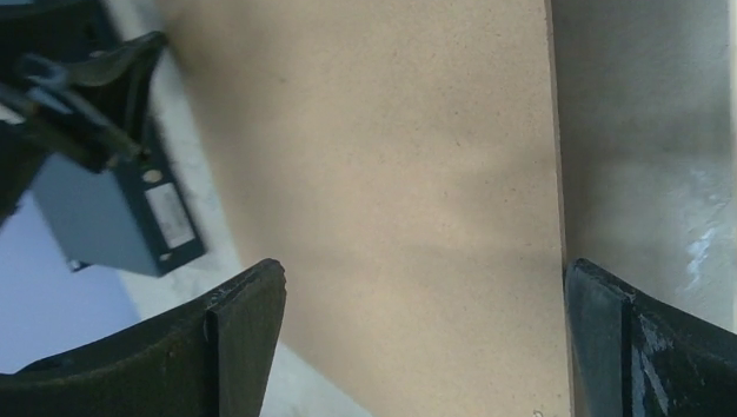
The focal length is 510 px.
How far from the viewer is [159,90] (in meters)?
0.393

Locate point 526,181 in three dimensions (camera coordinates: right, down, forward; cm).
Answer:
(5.5, -0.9, 17.1)

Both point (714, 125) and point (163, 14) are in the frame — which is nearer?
point (714, 125)

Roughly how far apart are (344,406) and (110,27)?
336mm

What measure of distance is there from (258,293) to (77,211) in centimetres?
45.3

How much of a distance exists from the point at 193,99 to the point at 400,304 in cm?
20.6

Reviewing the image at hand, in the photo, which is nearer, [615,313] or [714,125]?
[615,313]

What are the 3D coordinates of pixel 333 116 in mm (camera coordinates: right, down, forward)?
(-16, -44, 246)

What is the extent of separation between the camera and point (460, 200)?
0.654 ft

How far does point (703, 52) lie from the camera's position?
0.141m

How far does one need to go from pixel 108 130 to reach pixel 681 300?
299 millimetres

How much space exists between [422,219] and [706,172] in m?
0.111

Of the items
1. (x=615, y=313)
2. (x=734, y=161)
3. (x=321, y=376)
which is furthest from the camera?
(x=321, y=376)

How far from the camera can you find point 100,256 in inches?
20.56

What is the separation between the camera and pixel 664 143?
0.519 feet

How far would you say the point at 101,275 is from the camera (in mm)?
693

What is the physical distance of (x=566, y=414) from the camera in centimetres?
19.4

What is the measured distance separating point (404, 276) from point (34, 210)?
0.565 metres

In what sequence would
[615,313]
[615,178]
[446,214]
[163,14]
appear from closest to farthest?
[615,313], [615,178], [446,214], [163,14]

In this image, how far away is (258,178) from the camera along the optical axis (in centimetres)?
33.1

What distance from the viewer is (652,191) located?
0.166 metres

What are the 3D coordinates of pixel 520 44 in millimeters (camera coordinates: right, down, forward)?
(48, -51, 156)

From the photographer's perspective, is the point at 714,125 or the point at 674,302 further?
the point at 674,302
